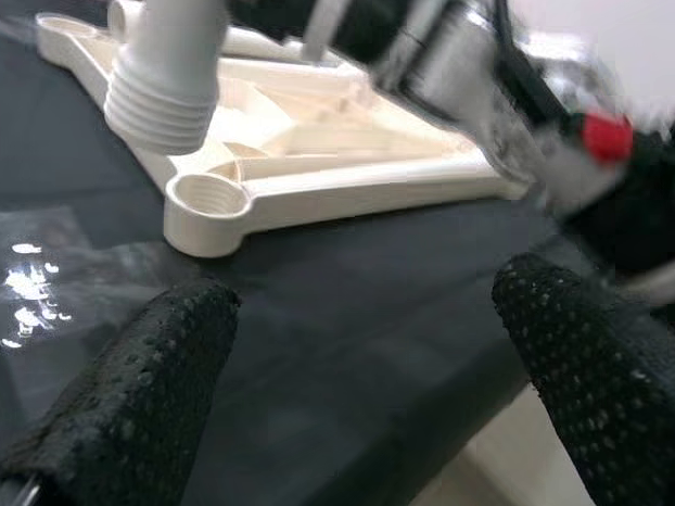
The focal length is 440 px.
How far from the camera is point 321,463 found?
0.230 metres

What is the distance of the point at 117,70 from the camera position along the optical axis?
0.639ft

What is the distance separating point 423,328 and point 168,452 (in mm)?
291

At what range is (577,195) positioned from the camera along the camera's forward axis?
205mm

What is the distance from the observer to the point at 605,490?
63 mm

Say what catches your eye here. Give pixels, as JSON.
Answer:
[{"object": "socket", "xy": [208, 197]}]

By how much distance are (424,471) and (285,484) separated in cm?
9.0

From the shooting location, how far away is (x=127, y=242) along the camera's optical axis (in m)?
0.308

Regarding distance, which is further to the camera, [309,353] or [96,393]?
[309,353]

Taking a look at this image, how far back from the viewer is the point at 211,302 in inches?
3.41

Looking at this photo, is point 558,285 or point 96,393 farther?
point 558,285

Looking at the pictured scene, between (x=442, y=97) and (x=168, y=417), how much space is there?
0.178m

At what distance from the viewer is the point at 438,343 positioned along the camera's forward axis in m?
0.332

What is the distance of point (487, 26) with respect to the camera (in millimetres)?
183

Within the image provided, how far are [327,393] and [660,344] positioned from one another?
0.224m

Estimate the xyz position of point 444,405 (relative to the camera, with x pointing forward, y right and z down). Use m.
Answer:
(0.290, 0.071, 0.101)

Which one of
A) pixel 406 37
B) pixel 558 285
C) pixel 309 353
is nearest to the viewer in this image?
pixel 558 285

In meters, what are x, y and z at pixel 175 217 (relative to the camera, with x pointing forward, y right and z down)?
(0.292, -0.108, -0.023)
